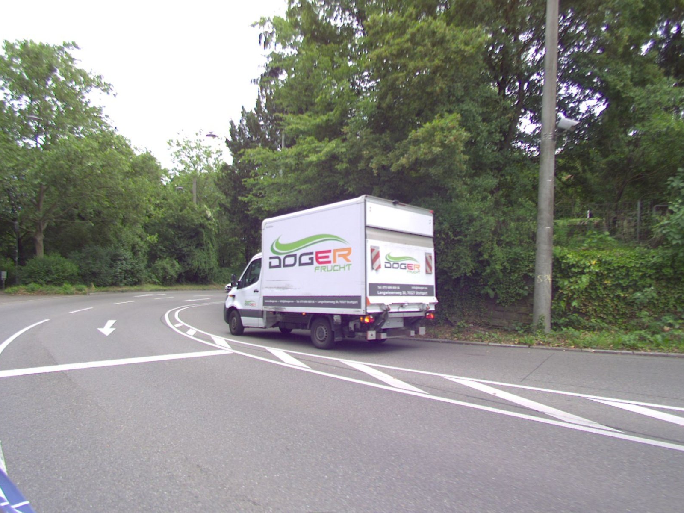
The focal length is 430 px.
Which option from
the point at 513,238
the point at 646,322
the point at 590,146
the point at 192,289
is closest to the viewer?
the point at 646,322

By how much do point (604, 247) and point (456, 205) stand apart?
3.42 m

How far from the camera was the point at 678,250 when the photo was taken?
8717 mm

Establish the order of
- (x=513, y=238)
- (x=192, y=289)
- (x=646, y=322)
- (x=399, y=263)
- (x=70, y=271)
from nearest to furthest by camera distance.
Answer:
(x=399, y=263) → (x=646, y=322) → (x=513, y=238) → (x=70, y=271) → (x=192, y=289)

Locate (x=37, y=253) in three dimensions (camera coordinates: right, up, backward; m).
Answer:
(-26.24, 0.28, -35.68)

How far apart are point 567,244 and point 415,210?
550 cm

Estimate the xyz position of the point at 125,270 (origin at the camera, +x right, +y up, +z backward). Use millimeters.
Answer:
(-17641, -1104, -33968)

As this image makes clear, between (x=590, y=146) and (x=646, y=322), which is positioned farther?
(x=590, y=146)

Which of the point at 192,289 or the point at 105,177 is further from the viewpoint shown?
the point at 192,289

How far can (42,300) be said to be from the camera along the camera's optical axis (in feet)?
81.3

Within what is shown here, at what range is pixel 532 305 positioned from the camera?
10.4 m

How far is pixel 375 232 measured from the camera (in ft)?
26.3

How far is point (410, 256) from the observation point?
8035 mm

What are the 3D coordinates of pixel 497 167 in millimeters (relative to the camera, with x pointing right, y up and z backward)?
(4559, 2524, -12699)

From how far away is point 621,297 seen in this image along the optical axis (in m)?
9.49

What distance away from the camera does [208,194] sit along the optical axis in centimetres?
4687

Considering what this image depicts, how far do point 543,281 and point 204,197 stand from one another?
49.0 metres

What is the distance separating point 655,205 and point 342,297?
362 inches

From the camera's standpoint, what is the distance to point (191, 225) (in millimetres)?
42040

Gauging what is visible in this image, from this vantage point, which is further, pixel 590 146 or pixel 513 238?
pixel 590 146

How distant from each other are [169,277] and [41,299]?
13.8 meters

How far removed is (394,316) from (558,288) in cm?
475

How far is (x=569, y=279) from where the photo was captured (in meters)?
9.99
